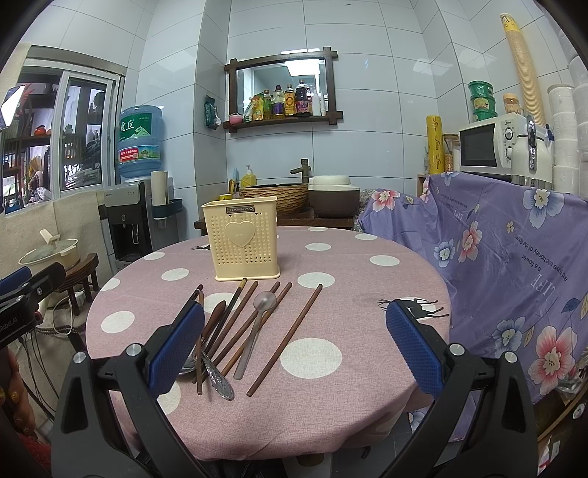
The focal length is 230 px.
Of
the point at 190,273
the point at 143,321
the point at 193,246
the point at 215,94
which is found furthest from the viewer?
the point at 215,94

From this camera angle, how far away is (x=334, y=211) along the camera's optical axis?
0.978 m

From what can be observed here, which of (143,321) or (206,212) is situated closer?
(143,321)

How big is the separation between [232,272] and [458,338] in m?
0.773

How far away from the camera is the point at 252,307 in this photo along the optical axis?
34.7cm

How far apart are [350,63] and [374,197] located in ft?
3.262

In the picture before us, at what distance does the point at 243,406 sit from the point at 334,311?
198 mm

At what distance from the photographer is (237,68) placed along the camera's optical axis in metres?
1.239

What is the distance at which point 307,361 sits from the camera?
22.9cm

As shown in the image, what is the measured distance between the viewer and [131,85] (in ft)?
3.068

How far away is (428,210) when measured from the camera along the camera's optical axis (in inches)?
37.28

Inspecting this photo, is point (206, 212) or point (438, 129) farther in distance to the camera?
point (438, 129)

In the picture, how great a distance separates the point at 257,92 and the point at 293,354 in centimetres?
158.2

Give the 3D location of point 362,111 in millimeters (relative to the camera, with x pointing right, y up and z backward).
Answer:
(438, 810, -1249)

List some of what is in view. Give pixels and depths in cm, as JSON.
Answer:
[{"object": "dark wooden spoon", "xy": [217, 313], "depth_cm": 31.1}, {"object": "pale spoon", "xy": [264, 300], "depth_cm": 33.3}, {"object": "lone brown chopstick", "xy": [287, 338], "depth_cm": 26.8}, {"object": "embossed steel handle", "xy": [217, 375], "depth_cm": 20.1}]

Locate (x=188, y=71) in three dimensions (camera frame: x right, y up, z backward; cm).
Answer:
(-60.9, 95.6, -93.1)

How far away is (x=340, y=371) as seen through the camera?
0.692ft

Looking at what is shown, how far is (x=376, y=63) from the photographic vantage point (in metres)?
1.120
